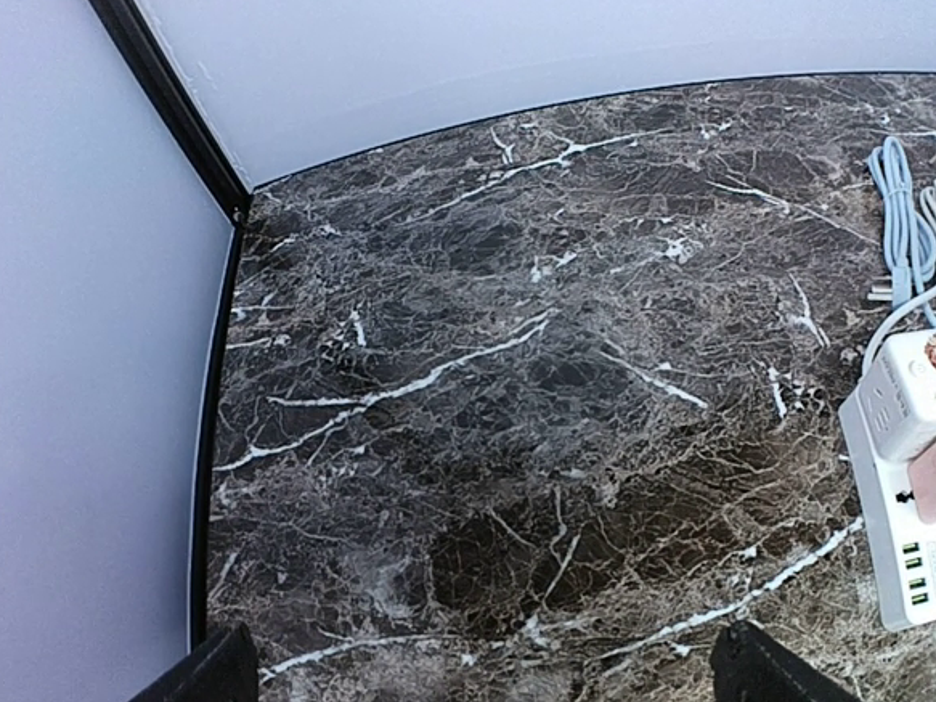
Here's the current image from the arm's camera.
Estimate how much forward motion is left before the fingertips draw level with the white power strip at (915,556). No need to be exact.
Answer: 11 centimetres
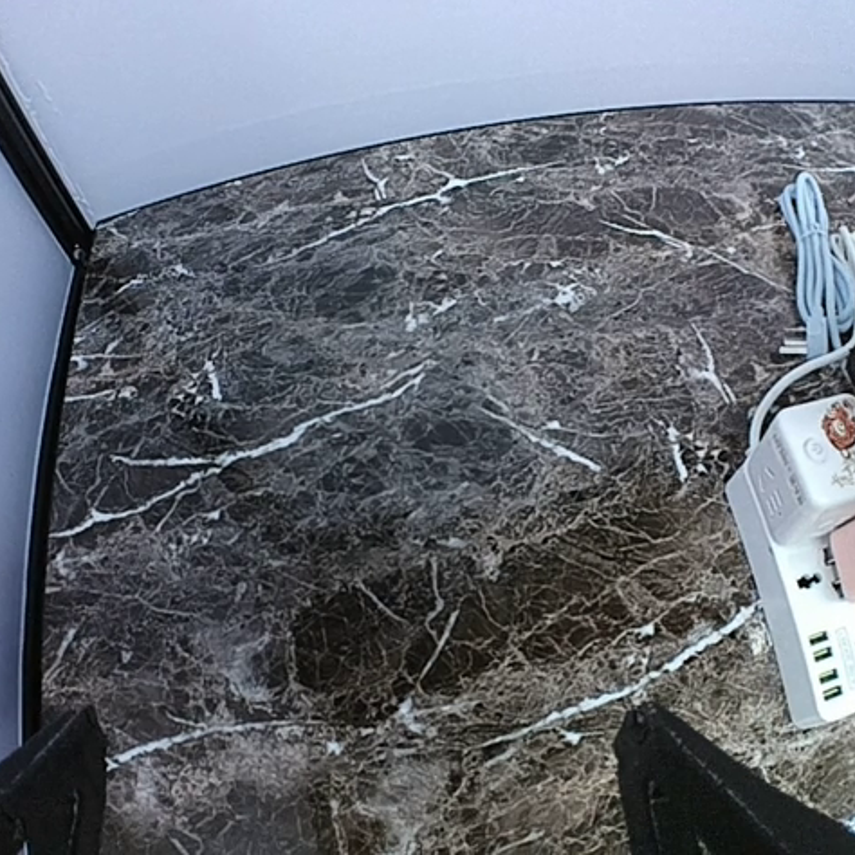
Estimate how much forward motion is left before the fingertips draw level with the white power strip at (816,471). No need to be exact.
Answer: 15 centimetres
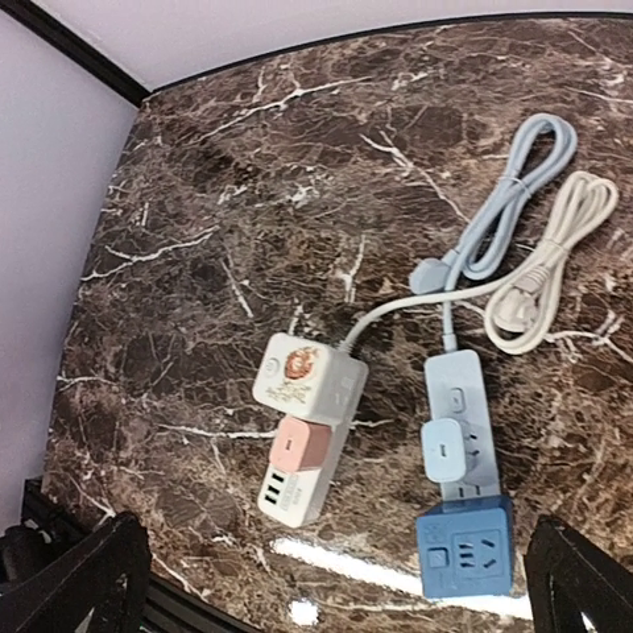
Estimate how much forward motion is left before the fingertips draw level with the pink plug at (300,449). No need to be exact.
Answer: 19 centimetres
